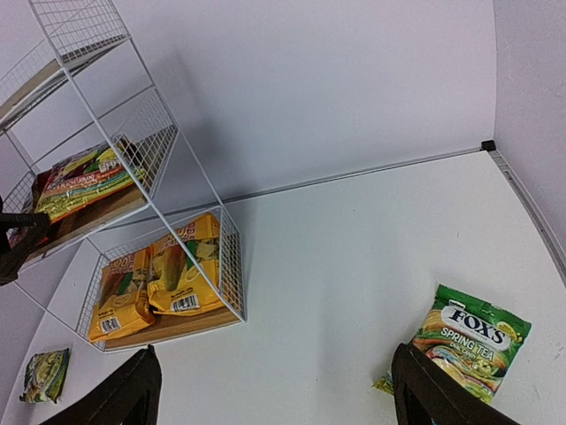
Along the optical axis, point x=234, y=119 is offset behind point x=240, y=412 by 24.5 centimeters.
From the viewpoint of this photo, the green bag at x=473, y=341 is 27.8 centimeters away.
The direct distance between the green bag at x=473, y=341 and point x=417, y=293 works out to 11.0 centimeters.
